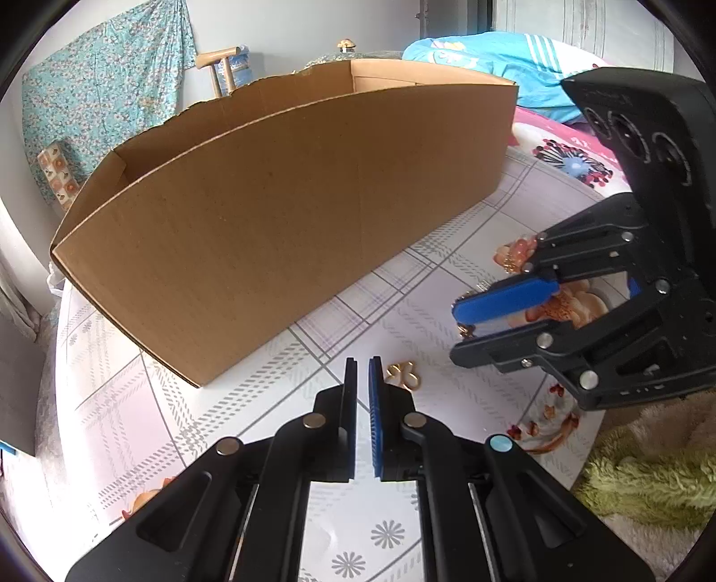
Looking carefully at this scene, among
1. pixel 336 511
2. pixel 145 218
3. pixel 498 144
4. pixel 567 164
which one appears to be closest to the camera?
pixel 145 218

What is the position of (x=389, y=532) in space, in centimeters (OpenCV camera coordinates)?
(1.4, 10.3, 9.1)

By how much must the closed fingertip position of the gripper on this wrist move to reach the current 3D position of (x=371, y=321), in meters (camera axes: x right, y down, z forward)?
(0.008, -0.024, 0.028)

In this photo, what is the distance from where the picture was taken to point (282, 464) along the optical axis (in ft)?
0.20

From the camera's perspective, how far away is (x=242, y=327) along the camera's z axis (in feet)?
0.43

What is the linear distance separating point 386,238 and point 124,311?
14.5 cm

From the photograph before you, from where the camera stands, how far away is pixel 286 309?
14.5 cm

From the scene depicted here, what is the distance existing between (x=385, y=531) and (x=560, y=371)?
10.1 cm

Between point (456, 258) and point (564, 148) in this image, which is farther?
point (564, 148)

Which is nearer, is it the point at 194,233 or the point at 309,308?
the point at 194,233

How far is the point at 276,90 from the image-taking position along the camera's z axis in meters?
0.23

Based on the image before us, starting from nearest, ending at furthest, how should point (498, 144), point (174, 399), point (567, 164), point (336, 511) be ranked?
1. point (336, 511)
2. point (174, 399)
3. point (498, 144)
4. point (567, 164)

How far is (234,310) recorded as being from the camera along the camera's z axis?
0.12 meters

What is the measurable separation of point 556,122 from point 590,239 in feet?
1.76

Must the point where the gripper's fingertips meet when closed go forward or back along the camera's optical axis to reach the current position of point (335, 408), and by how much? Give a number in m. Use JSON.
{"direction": "back", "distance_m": 0.043}

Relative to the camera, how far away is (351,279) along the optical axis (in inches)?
6.64

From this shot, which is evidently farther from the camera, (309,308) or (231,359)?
(309,308)

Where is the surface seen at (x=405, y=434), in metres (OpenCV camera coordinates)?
(0.014, 0.039, 0.074)

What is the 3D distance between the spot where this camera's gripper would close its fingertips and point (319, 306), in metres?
0.05

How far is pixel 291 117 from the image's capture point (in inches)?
3.01

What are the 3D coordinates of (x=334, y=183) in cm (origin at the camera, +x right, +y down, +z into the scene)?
(-1.0, -5.1, 11.0)

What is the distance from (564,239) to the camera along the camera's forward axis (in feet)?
0.40

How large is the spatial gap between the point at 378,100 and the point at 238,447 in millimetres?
133

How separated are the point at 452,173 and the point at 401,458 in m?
0.17

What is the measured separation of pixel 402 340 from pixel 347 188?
8.5cm

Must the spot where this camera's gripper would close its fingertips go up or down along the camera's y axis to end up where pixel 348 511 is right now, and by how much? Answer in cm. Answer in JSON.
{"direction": "down", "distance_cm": 6.0}

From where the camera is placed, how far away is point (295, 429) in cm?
7.4
